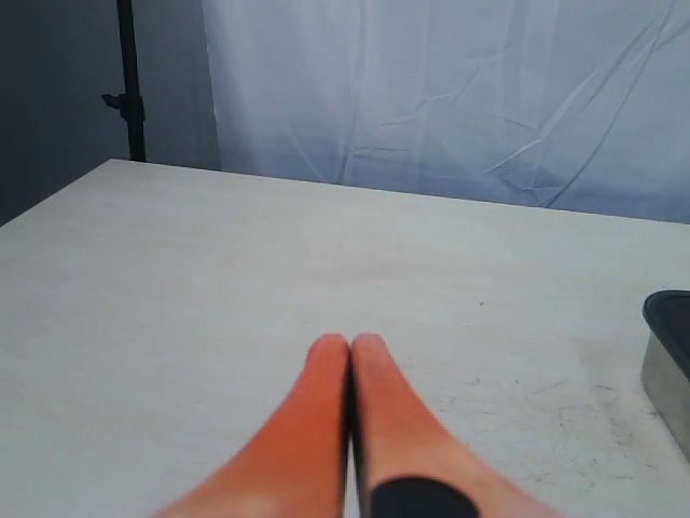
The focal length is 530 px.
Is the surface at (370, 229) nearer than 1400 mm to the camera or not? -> Yep.
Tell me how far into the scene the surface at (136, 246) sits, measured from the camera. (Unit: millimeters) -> 540
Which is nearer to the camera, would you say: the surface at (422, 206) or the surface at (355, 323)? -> surface at (355, 323)
